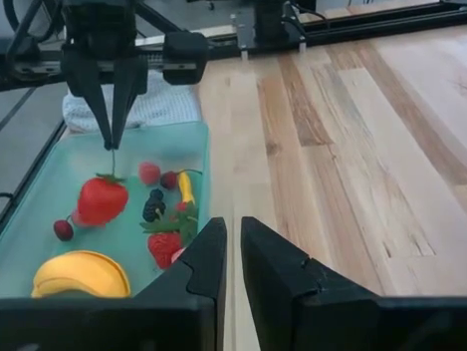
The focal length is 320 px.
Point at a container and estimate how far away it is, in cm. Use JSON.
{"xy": [171, 146], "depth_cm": 40.1}
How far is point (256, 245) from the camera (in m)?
0.088
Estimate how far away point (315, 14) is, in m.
0.680
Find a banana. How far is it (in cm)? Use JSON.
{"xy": [83, 270], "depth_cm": 29.2}
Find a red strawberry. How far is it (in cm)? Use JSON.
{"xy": [164, 242], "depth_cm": 25.5}
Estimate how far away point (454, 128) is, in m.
0.390
